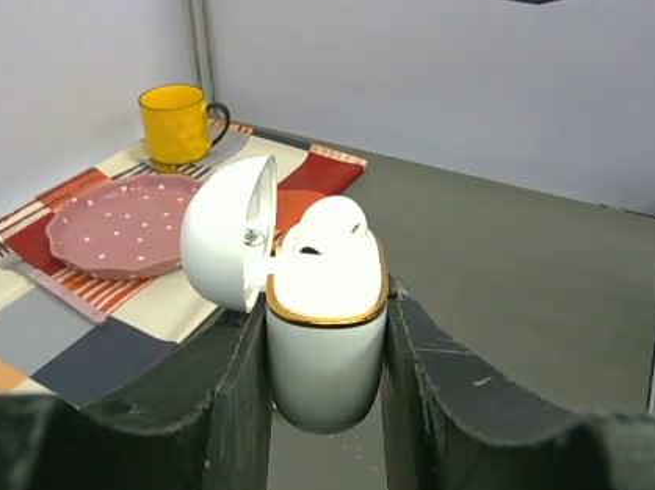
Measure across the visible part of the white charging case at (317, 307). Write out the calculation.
Actual size ≈ 5.3 cm
Endpoints: (221, 168), (376, 392)
Size in the image = √((376 - 221)² + (392 - 168)²) = 272 px
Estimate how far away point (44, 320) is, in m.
0.580
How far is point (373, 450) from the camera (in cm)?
46.2
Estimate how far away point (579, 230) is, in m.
0.701
